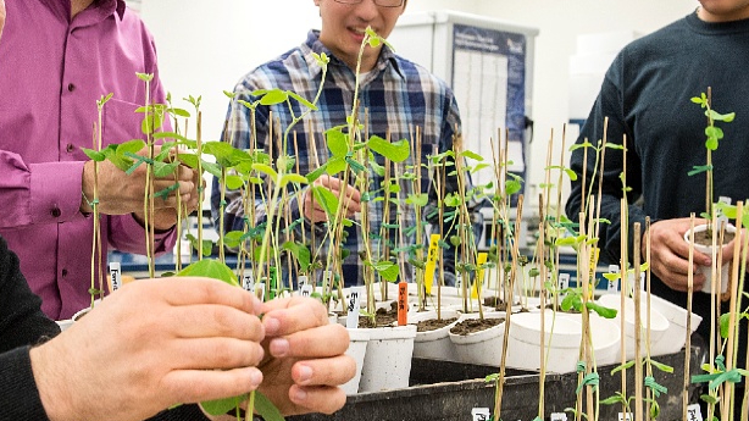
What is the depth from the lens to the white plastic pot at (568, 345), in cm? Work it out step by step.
Edge pixels: (508, 339), (619, 347)
Real size parallel to the image plane ≈ 13.9 cm
Size in the image = √((619 - 508)² + (347 - 339)²) = 111 px
Focal length ≈ 1090 px
Depth = focal length · real size / size in the image = 1090 · 13.9 / 111 = 136.5 cm
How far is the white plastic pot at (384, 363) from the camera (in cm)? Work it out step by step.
Edge pixels: (387, 327), (387, 391)
Real size parallel to the image plane ≈ 7.4 cm
Size in the image = 391 - 327 = 64 px
Depth = focal length · real size / size in the image = 1090 · 7.4 / 64 = 126.0 cm
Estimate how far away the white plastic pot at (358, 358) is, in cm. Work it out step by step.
Edge pixels: (358, 328), (353, 395)
Real size parallel to the image plane ≈ 7.5 cm
Size in the image = √((358 - 353)² + (395 - 328)²) = 67 px
Depth = focal length · real size / size in the image = 1090 · 7.5 / 67 = 122.0 cm
